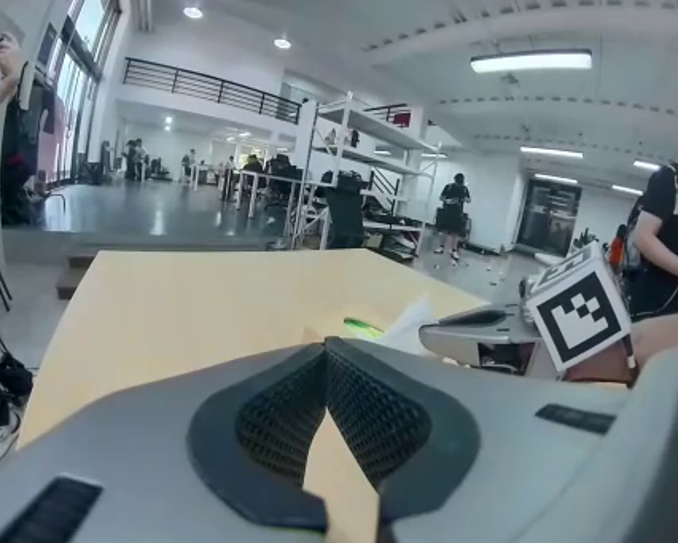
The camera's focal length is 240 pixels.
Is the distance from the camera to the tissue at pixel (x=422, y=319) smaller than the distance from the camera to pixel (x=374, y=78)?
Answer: yep
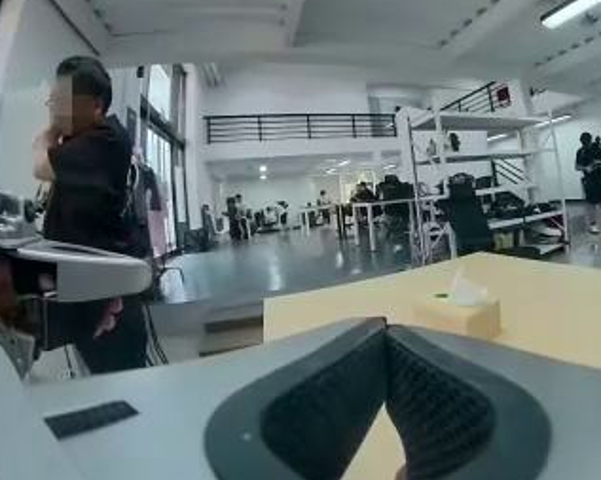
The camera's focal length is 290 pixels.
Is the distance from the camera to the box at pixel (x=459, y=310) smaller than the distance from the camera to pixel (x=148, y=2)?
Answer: yep
